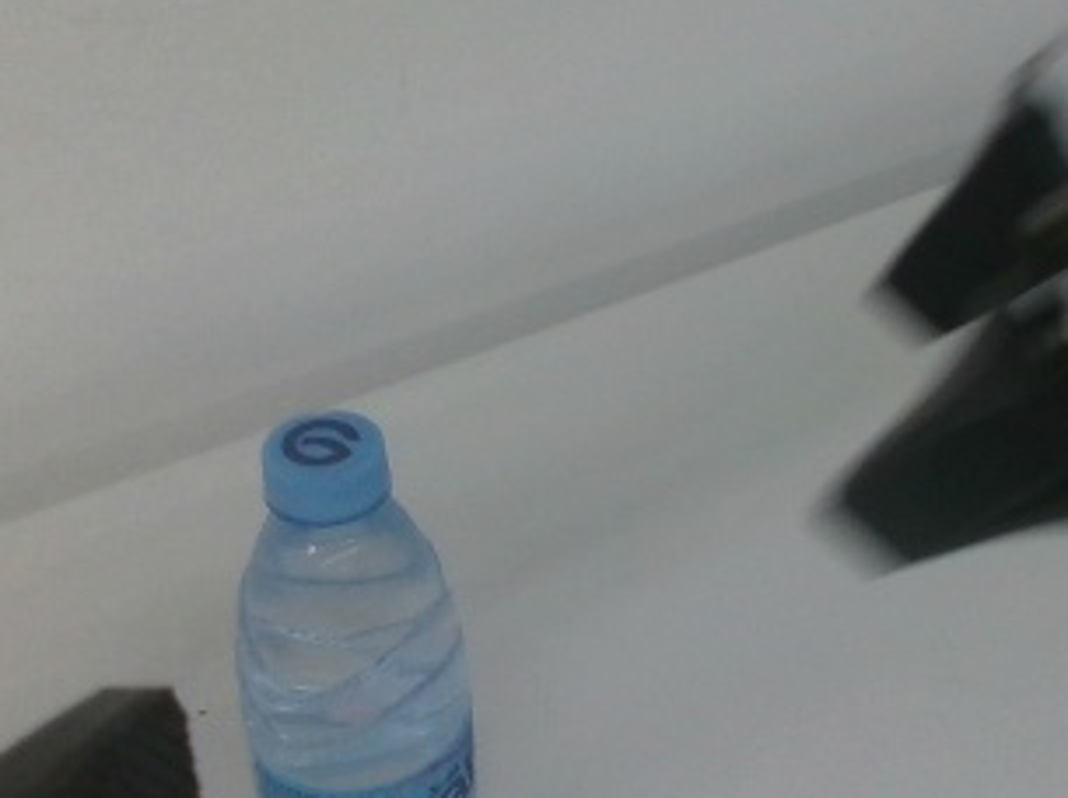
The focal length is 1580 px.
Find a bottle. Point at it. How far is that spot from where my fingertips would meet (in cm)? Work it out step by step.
Where the fingertips would meet: pixel (810, 797), depth: about 11.9 cm
Bottle: pixel (348, 645), depth: about 43.4 cm
Ahead = object depth - fingertip depth = 43.4 - 11.9 = 31.5 cm
Right of the fingertips: about -11.6 cm
Down from the fingertips: about 4.0 cm
Distance = sqrt(ahead^2 + right^2 + down^2) = sqrt(31.5^2 + (-11.6)^2 + 4.0^2) = 33.8 cm
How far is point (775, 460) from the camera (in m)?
0.658
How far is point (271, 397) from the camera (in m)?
0.739
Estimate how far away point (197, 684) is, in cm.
55.4
